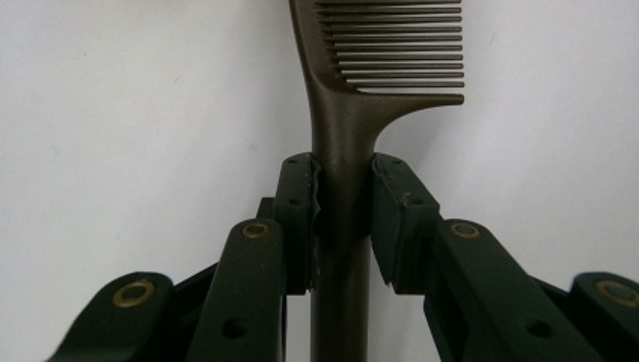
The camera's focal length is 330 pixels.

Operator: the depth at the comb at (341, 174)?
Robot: 3.8 inches
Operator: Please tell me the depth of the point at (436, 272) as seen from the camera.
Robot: 2.9 inches
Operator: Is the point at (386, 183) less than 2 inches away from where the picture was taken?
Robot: Nope
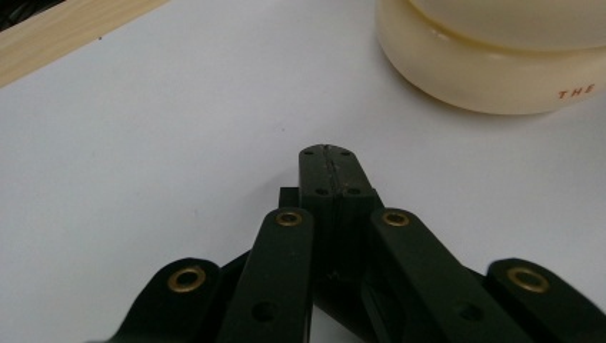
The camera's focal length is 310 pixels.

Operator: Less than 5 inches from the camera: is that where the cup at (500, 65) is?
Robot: Yep
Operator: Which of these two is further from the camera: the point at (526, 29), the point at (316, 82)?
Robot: The point at (316, 82)
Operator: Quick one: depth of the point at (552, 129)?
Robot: 4.8 inches
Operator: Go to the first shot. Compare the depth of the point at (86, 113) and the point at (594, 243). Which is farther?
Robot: The point at (86, 113)
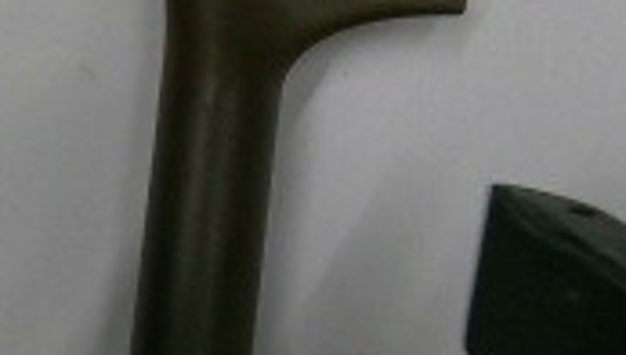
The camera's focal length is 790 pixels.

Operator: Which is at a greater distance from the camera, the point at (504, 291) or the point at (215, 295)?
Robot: The point at (215, 295)
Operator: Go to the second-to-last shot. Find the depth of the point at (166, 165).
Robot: 5.3 inches
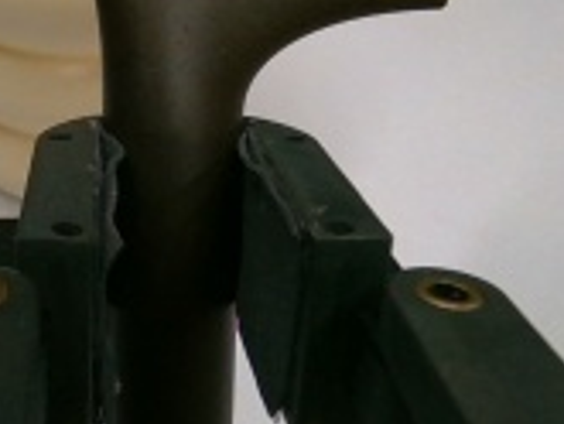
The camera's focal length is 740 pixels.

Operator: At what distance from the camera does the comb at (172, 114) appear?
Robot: 3.8 inches
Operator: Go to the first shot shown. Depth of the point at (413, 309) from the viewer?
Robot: 5.1 inches
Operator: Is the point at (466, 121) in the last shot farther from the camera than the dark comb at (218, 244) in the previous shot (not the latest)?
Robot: Yep
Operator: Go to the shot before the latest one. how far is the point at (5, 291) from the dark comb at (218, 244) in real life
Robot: 1.7 inches
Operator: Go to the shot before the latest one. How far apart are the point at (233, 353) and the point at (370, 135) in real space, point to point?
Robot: 1.6 inches
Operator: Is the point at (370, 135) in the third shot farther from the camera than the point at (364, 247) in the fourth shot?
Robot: Yep
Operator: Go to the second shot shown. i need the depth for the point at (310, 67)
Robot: 5.9 inches
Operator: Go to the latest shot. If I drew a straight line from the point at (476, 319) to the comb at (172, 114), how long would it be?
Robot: 1.7 inches
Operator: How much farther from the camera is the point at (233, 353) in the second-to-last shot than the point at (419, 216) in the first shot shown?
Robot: 1.6 inches
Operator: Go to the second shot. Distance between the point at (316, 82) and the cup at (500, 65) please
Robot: 2.9 inches
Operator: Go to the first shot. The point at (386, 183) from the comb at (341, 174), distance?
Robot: 0.6 inches
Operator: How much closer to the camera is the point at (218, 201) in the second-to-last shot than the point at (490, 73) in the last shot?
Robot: 8.4 inches
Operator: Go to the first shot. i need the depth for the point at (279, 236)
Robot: 2.8 inches
